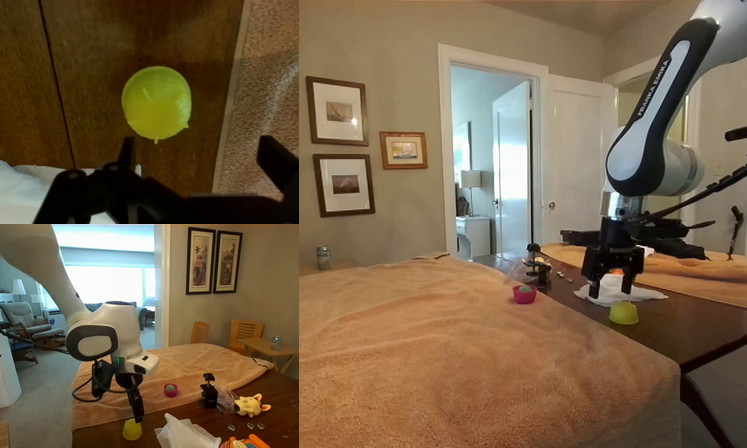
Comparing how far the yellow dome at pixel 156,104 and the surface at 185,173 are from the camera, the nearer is the yellow dome at pixel 156,104.
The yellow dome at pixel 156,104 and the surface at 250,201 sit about 7.8 centimetres from each other.
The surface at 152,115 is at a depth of 14.9 centimetres.
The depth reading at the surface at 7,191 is 20.6 centimetres.
